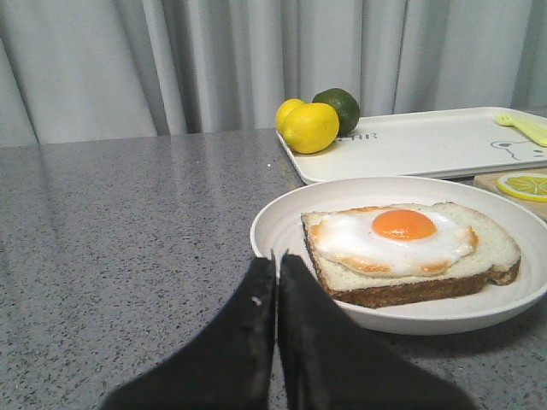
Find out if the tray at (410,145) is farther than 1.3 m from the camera No.
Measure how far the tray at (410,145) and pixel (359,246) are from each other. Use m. 0.33 m.
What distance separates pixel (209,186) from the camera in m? 0.46 m.
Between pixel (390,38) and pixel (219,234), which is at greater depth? Pixel (390,38).
